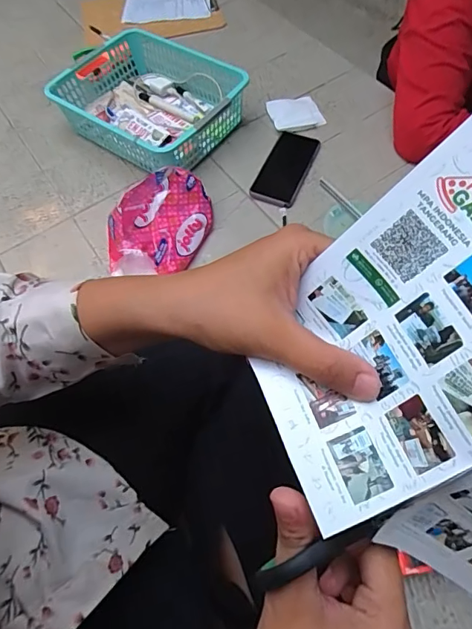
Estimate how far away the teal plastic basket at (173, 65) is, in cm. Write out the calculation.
Edges: (63, 69), (228, 135)
Physical span ≈ 32.3 cm
Span in the image = √((228 − 63)² + (135 − 69)²) = 178 px
Focal length ≈ 460 px
Depth = focal length × physical span ÷ span in the image = 460 × 32.3 ÷ 178 = 83.5 cm
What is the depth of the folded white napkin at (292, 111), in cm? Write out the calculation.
Edges: (269, 118), (320, 112)
Physical span ≈ 9.9 cm
Span in the image = √((320 − 269)² + (118 − 112)²) = 51 px
Depth = focal length × physical span ÷ span in the image = 460 × 9.9 ÷ 51 = 89.3 cm
